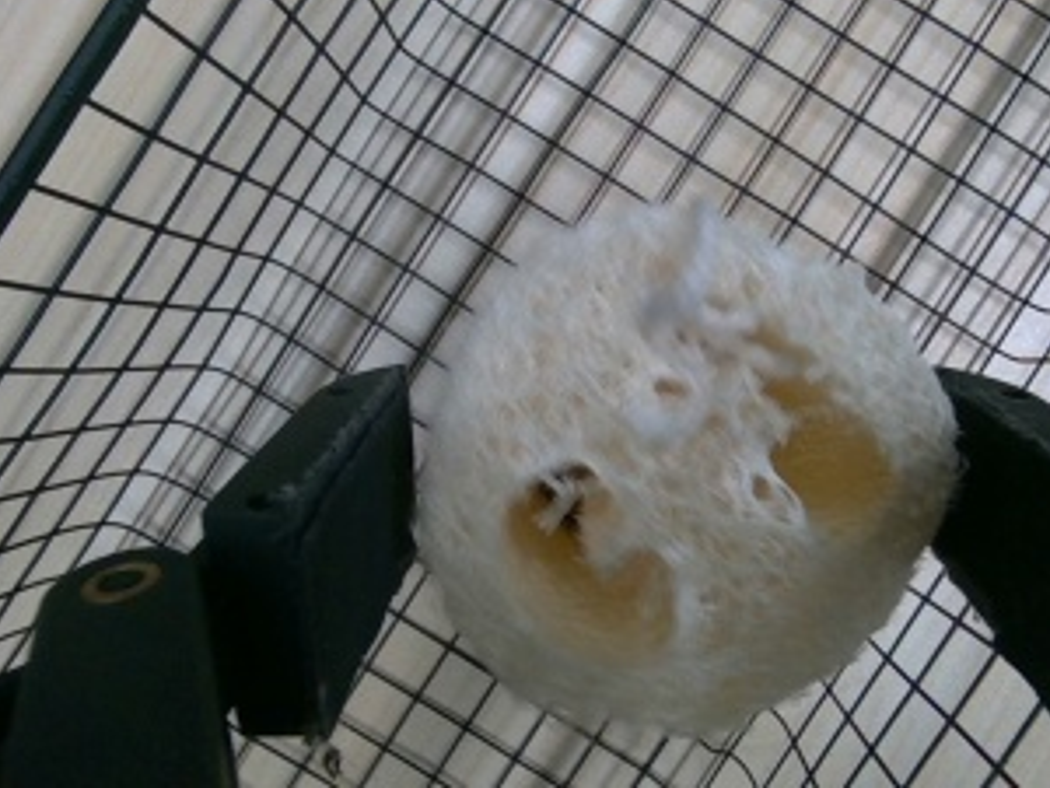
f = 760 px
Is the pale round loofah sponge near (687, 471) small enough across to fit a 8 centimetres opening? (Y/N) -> Y
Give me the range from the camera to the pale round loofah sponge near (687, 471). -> Roughly 7.1 centimetres
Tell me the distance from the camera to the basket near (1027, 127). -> Roughly 16.3 centimetres
